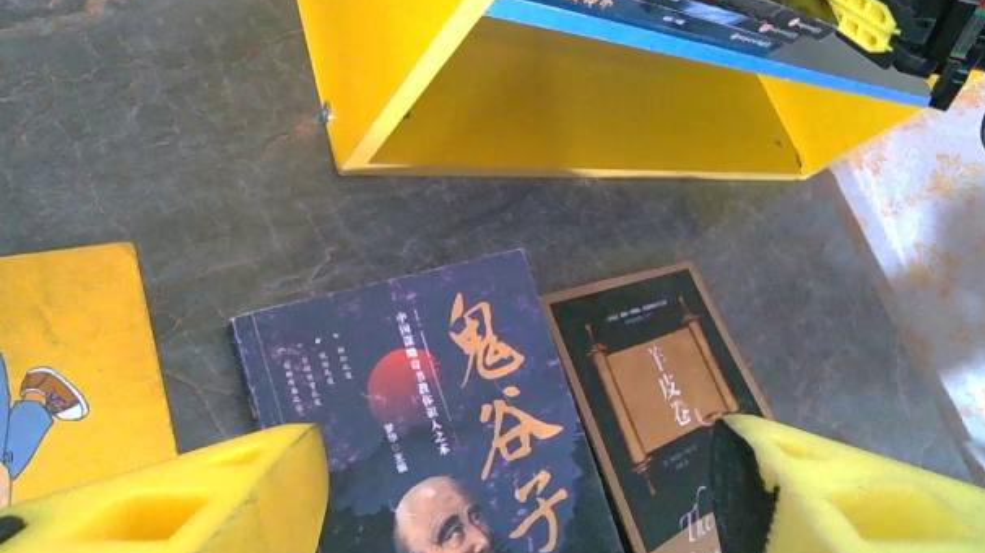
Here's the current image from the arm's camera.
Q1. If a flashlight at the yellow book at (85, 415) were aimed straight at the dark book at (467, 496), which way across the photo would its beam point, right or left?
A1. right

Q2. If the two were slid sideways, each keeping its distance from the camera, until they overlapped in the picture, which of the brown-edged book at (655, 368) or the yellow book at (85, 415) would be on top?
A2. the yellow book

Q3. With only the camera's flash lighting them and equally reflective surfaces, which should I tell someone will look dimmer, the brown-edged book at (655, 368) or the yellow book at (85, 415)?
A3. the brown-edged book

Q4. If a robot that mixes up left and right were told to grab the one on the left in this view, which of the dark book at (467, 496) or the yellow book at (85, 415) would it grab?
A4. the dark book

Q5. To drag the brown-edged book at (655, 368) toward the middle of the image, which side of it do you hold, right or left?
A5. left

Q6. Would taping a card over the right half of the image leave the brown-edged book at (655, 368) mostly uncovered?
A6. no

